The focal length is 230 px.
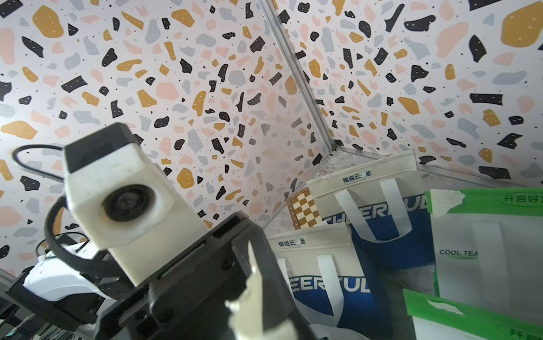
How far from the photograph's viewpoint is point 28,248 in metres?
0.59

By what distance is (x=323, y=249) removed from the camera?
0.38 m

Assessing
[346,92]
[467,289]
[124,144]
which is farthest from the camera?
[346,92]

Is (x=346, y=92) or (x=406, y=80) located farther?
(x=346, y=92)

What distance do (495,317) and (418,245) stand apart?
0.26 metres

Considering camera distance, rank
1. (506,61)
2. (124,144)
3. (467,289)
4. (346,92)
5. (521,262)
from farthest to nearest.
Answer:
(346,92) > (506,61) > (467,289) > (521,262) > (124,144)

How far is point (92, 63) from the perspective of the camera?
57.6 cm

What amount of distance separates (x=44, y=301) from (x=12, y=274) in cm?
44.3

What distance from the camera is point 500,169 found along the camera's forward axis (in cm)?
56.0

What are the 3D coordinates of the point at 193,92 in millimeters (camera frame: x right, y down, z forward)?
(-250, -230, 712)

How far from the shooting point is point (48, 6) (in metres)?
0.51

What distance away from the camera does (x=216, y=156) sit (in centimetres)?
79.3

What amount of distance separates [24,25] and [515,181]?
1.19m

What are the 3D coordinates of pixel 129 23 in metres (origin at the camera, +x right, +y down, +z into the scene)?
(-0.386, -0.371, 0.595)

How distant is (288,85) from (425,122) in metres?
0.46

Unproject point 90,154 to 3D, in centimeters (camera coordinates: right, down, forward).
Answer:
(-7.4, -0.6, 9.1)

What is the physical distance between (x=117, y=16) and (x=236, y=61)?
339 mm

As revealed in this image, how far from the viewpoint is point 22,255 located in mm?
590

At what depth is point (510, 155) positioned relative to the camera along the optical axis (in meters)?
0.52

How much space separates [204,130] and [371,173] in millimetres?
536

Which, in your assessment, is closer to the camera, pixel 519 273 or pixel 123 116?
pixel 519 273

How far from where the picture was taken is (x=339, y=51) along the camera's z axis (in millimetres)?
668

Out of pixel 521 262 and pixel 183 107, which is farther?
pixel 183 107
